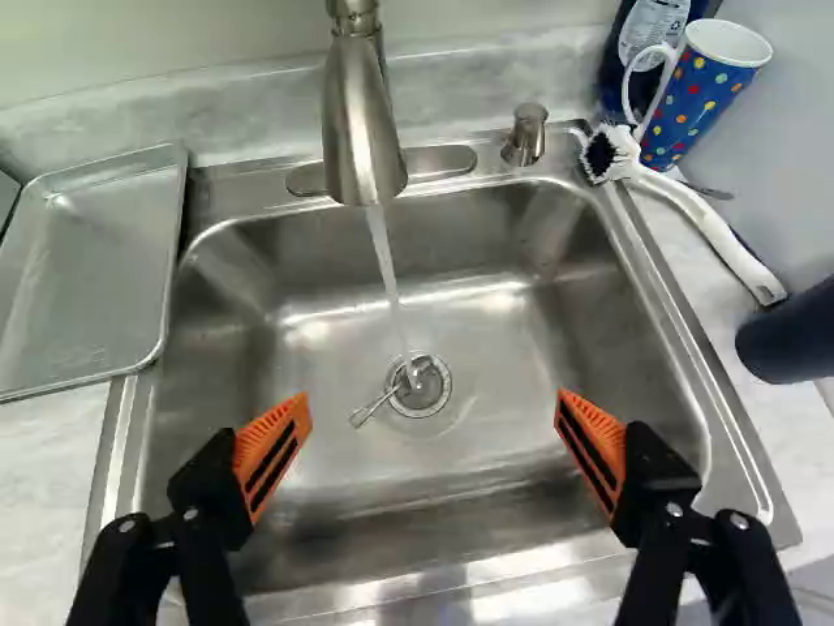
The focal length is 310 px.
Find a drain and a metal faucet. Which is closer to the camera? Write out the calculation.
Drain: pixel (421, 403), depth: about 52.1 cm
Metal faucet: pixel (366, 172), depth: about 18.1 cm
Compare the depths: 18.1 < 52.1
Closer to the camera: metal faucet
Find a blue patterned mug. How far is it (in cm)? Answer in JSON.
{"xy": [719, 58], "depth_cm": 28.7}
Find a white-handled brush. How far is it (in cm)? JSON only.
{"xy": [609, 157], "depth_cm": 37.9}
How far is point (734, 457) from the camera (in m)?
0.284
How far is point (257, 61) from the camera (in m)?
0.376
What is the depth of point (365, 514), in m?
0.445
